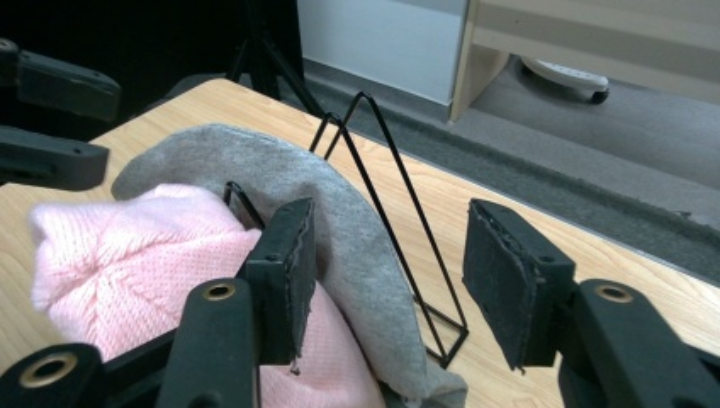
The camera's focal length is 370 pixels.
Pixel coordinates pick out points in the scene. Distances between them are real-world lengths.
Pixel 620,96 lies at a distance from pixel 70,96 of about 192.5 cm.
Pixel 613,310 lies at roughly 6.1 cm from the camera.
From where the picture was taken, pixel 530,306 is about 7.2 cm away.
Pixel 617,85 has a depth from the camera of 163.2 cm.
